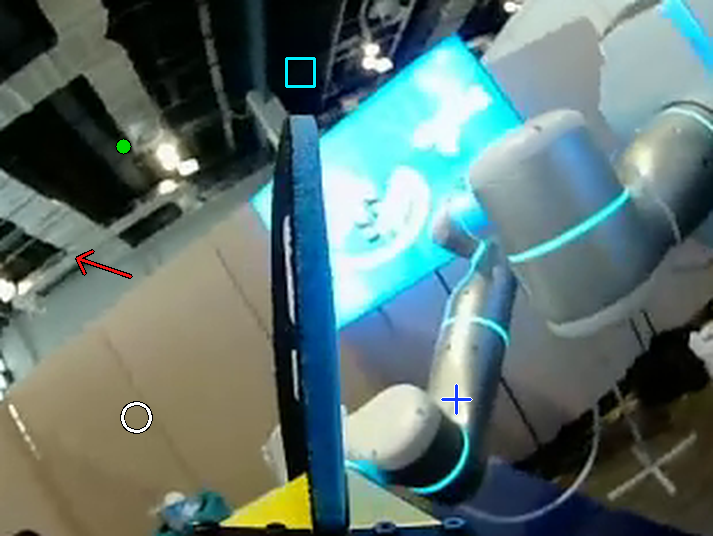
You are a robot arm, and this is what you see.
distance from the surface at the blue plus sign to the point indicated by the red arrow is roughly 8.13 meters
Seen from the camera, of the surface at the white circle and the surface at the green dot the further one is the surface at the green dot.
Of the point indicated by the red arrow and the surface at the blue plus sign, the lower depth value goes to the surface at the blue plus sign.
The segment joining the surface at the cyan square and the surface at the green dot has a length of 2.88 meters.
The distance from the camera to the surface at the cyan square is 7.03 meters.
